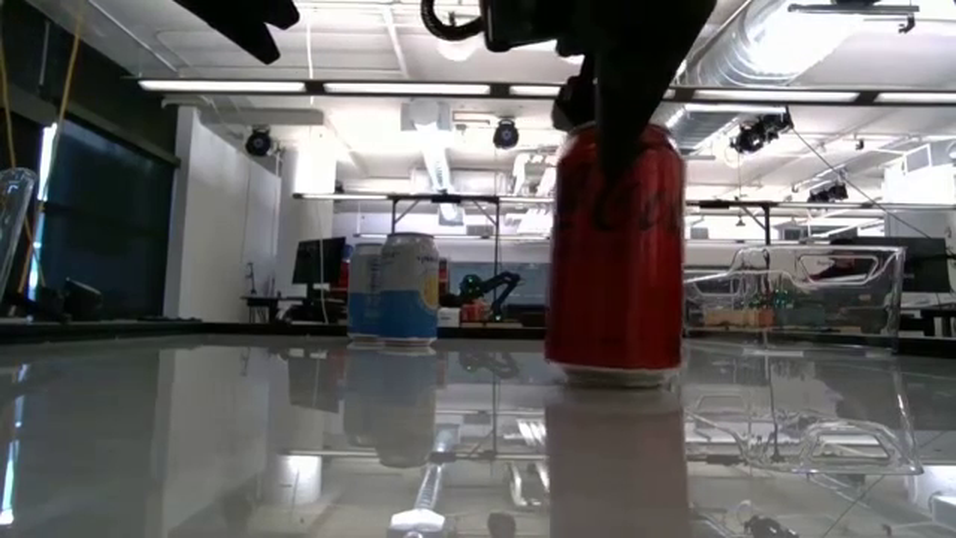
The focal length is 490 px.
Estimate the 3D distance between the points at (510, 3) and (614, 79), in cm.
8.3
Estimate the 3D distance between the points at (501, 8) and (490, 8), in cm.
0.8
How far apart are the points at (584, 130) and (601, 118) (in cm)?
7.5
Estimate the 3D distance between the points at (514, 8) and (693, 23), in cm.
9.8
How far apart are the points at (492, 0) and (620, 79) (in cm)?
8.7
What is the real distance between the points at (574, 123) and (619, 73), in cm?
8.1
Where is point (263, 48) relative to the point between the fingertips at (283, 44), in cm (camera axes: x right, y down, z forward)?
-2.3, -0.9, 2.6
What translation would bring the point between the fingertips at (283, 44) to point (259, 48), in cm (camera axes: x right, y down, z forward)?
-2.5, -0.9, 2.5
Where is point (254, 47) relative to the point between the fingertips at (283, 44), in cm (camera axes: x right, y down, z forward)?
-2.7, -0.9, 2.4
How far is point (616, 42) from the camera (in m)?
0.221
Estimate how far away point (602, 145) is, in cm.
22.5
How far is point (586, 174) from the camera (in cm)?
28.7
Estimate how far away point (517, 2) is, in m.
0.262
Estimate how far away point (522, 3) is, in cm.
26.3
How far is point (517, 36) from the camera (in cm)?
29.0
